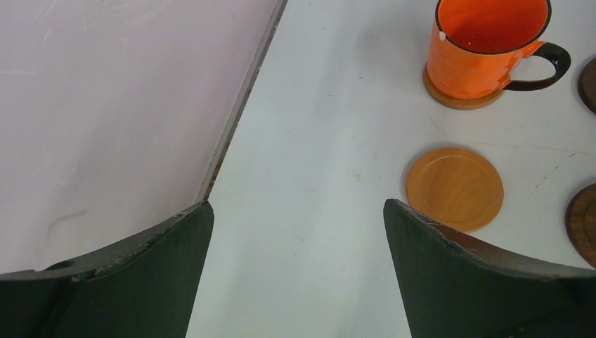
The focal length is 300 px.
[INFO] the orange cup depth: 31.2 cm
[INFO] fingertip distance (the smooth tan coaster seen at <454, 184>): 22.1 cm
[INFO] Euclidean distance to the dark brown coaster seen at <580, 217> from fingertips: 28.1 cm
[INFO] the orange cup horizontal offset from tool tip: 19.7 cm right
